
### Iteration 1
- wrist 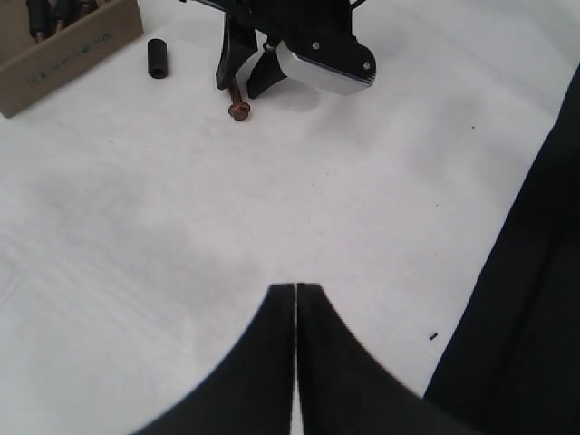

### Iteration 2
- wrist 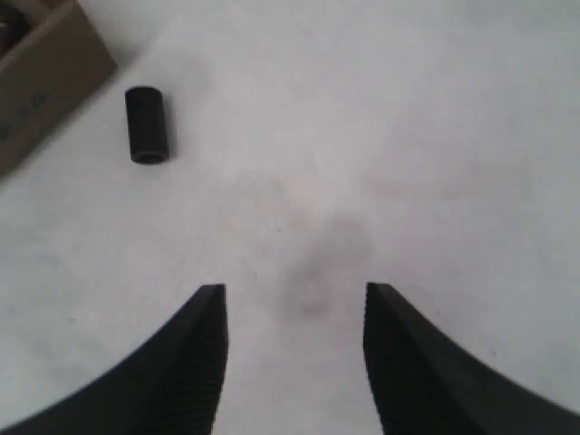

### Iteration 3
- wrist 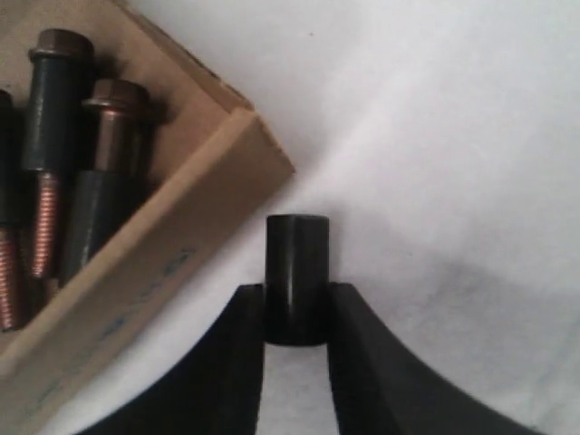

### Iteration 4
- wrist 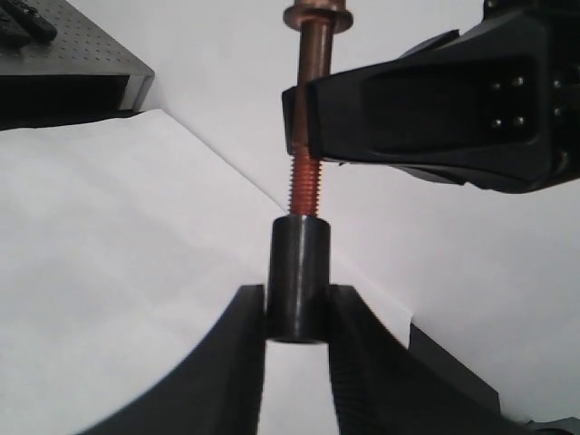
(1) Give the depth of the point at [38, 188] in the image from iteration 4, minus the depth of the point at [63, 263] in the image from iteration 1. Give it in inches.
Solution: 6.6 inches.
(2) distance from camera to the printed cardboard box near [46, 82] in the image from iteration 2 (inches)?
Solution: 7.8 inches.
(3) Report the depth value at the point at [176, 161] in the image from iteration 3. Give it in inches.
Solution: 6.1 inches.
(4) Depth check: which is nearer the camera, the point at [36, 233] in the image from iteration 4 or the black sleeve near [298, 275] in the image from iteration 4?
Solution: The black sleeve near [298, 275] in the image from iteration 4.
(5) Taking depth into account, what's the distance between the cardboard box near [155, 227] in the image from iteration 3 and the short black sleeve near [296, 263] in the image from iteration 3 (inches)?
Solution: 1.5 inches.
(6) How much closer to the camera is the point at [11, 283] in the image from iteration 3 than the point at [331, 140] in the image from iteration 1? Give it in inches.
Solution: 11.5 inches.
